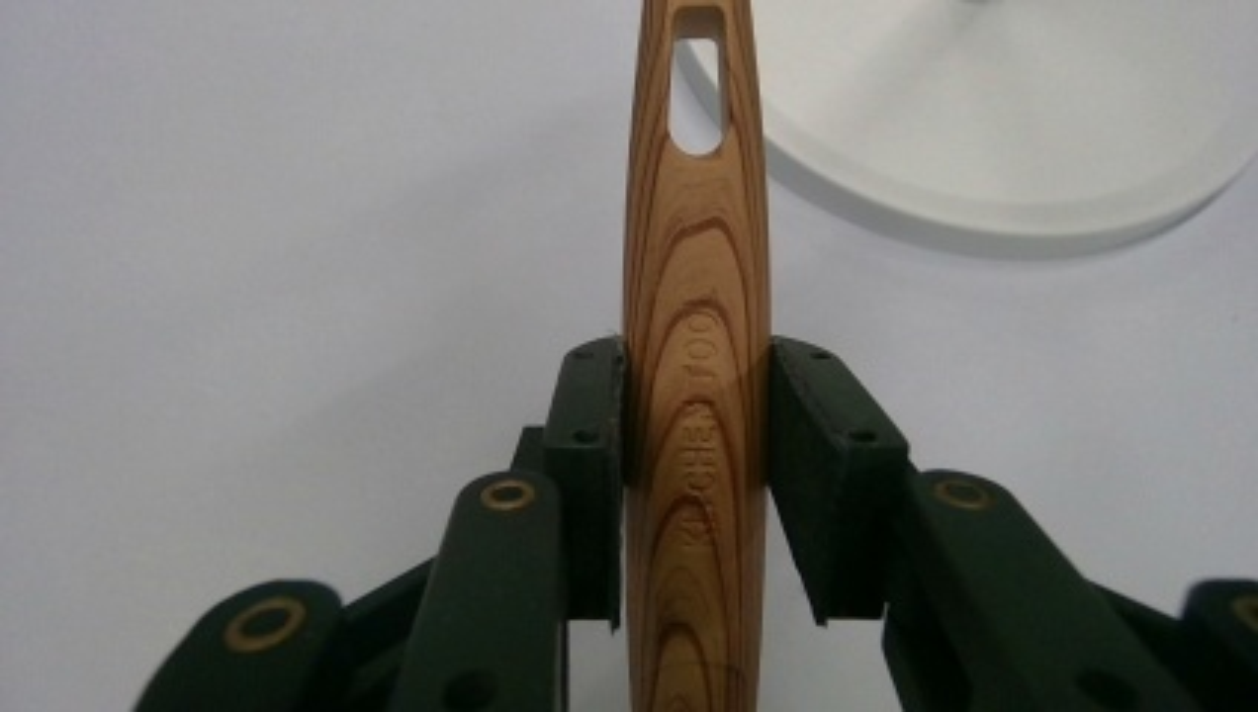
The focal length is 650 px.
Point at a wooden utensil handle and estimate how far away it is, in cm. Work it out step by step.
Pixel: (692, 342)
Opposite edges: (630, 355), (766, 355)
Apparent span = 766 - 630 = 136 px
Physical span: about 2.1 cm
Distance = focal length * physical span / apparent span = 650 * 2.1 / 136 = 10.0 cm
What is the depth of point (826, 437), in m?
0.078
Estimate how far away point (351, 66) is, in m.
0.219
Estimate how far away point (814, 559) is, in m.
0.082
